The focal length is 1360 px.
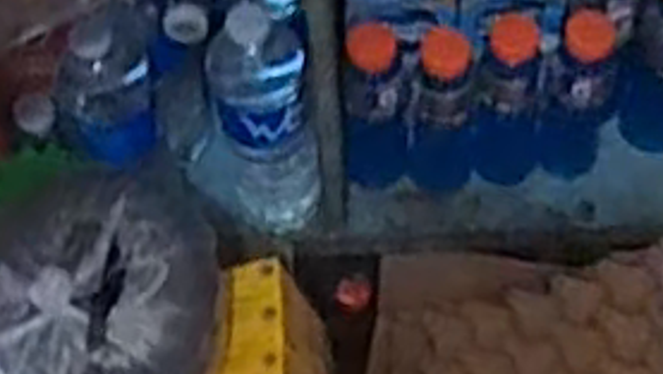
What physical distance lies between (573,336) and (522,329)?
0.163ft

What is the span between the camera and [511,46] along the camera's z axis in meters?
1.097

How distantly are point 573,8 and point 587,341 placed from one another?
11.34 inches

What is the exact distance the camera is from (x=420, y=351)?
1.273m

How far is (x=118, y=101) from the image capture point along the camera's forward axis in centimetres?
104.0

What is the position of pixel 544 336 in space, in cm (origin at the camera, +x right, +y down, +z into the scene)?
(18.9, 13.3, 120.0)

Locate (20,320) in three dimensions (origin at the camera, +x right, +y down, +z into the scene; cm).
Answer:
(-19.8, 8.5, 87.1)

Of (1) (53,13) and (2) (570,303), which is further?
(2) (570,303)

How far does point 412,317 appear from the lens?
129.0cm

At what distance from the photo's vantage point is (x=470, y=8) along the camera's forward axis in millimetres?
1092

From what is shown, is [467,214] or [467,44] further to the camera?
[467,214]

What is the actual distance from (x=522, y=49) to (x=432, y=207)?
0.194m

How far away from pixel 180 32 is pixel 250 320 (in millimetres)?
217

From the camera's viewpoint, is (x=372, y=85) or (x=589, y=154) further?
(x=589, y=154)

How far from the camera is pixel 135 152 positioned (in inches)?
42.60

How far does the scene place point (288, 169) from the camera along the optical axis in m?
1.142

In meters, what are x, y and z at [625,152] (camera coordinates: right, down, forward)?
(0.262, -0.031, 1.209)

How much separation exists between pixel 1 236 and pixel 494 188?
19.09 inches

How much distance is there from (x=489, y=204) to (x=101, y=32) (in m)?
0.403

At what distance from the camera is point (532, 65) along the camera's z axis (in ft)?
3.608

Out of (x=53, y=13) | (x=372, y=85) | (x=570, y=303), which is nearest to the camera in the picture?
(x=53, y=13)

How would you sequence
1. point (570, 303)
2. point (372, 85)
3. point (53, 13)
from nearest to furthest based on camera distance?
point (53, 13), point (372, 85), point (570, 303)

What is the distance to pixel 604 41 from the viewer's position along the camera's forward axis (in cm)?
105.2
